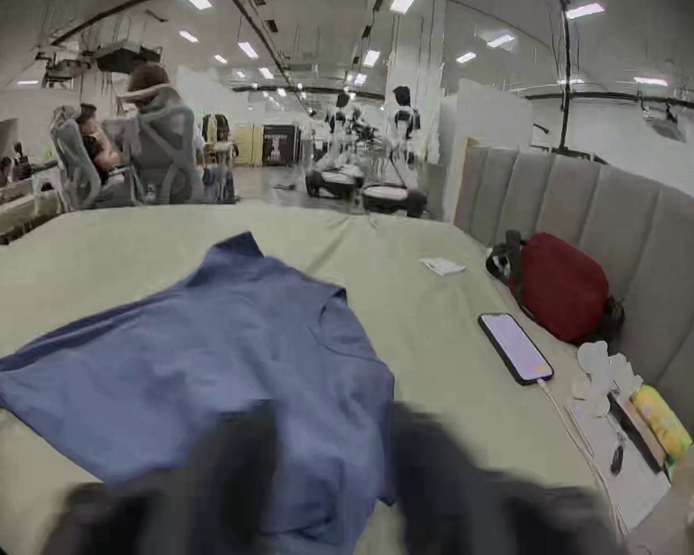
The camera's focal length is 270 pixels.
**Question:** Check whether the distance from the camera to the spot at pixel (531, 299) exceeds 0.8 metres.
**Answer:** Nope.

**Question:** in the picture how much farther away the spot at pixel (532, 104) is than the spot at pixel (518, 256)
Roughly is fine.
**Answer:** 1.71 metres.

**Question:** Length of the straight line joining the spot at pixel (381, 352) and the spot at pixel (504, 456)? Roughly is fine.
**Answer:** 0.20 metres.

